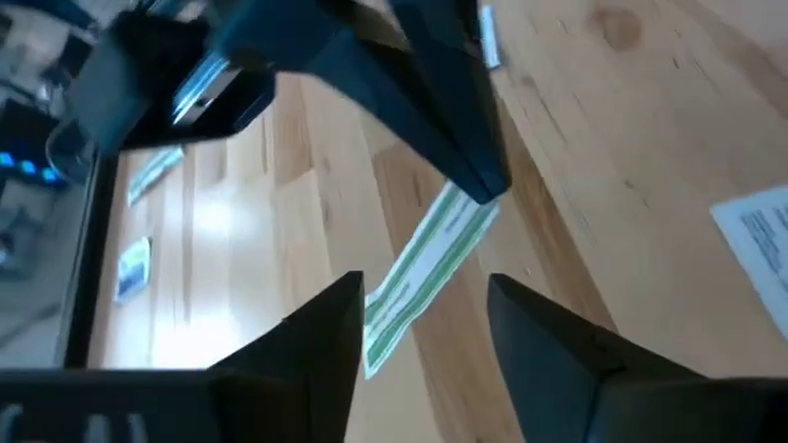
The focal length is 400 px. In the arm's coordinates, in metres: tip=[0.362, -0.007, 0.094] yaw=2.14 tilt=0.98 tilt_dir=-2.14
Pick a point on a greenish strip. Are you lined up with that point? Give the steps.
Greenish strip: pixel (474, 227)
Where the gripper would land if lowered straight down: (525, 351)
Offset right in the picture: about 0.010 m, ignoring height (the point only appears left of the landing spot because of the viewpoint)
Offset up in the picture: about 0.023 m
Picture right, in the arm's axes = (cos(yaw), sin(yaw)) = (cos(2.14), sin(2.14)) = (-0.539, 0.842)
Picture up, in the arm's axes = (-sin(yaw), cos(yaw)) = (-0.842, -0.539)
Move = offset right * picture right + offset up * picture up = 0.010 * (-0.539, 0.842) + 0.023 * (-0.842, -0.539) = (-0.025, -0.004) m
Goal = tip + move = (0.362, -0.007) + (-0.025, -0.004) = (0.337, -0.011) m
Length of the move = sqrt((-0.025)^2 + (-0.004)^2) = 0.025 m
Lined up (within 0.02 m)? 0.025 >= 0.02, so no
